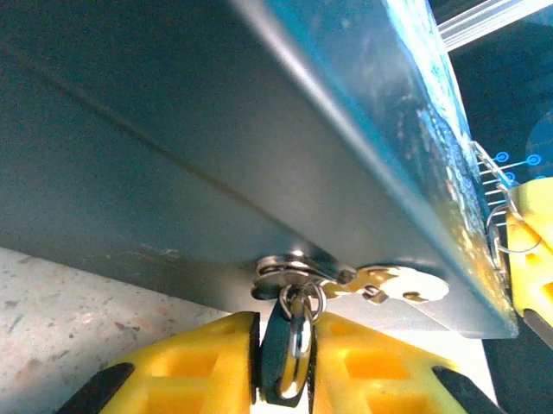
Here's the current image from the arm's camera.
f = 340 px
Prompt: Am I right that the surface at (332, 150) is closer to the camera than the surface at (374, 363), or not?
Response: Yep.

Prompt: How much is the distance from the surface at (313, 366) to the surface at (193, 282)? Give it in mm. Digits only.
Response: 34

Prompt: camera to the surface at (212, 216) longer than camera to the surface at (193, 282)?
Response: Nope.

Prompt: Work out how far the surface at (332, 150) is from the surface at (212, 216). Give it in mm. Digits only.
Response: 23

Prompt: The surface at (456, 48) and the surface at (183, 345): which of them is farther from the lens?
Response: surface at (456, 48)

